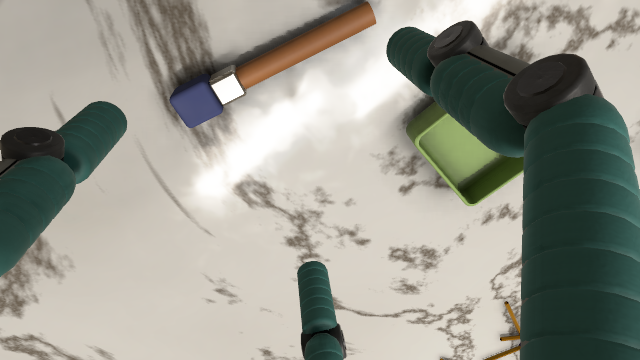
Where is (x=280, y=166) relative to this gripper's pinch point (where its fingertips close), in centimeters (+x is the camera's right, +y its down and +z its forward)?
(-1.5, -0.3, 15.8)

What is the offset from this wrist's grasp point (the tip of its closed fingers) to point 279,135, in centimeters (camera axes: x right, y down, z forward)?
(-1.4, -2.8, 14.4)

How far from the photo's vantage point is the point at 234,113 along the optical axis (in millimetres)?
297

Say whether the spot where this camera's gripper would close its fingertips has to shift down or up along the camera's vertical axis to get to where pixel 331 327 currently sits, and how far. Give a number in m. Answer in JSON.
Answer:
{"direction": "down", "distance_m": 0.073}

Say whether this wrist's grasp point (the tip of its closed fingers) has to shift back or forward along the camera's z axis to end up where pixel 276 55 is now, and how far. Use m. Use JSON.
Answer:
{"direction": "forward", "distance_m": 0.095}

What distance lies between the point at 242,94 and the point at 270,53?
33mm

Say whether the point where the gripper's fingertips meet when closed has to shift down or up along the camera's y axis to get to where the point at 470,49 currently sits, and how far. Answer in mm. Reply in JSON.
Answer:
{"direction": "up", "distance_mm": 27}

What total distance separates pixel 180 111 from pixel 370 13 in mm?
142

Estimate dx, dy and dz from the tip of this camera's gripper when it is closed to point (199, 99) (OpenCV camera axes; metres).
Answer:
(-0.063, -0.046, 0.096)

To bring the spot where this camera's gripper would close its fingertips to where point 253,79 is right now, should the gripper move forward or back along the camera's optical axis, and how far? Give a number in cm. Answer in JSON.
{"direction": "forward", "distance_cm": 10.0}

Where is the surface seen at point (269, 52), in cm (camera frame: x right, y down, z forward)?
(-3.4, -8.6, 26.4)

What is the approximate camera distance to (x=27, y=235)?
9.1cm

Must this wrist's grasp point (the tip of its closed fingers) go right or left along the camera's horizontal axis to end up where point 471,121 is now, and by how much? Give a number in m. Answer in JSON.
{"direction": "right", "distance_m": 0.052}

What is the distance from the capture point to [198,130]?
0.301m

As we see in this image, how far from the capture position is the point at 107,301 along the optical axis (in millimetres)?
382

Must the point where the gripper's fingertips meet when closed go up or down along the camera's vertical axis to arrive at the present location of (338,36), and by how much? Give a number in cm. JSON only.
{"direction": "up", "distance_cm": 8.8}

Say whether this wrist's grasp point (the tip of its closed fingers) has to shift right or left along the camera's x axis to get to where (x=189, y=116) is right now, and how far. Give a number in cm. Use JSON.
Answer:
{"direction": "left", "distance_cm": 7.2}

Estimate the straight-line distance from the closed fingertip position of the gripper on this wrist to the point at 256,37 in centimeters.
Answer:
14.1

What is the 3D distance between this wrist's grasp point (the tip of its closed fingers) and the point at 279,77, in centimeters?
13.8
